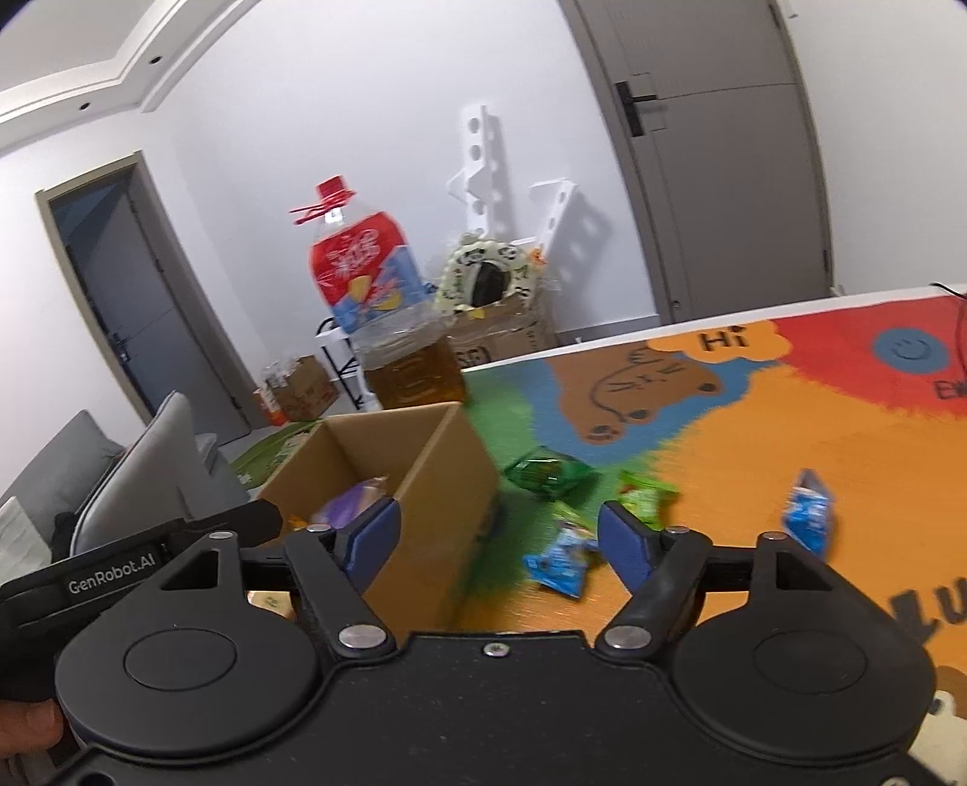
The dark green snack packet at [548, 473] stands 3.2 centimetres high.
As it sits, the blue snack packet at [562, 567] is 2.8 centimetres tall.
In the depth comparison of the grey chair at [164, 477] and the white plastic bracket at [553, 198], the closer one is the grey chair.
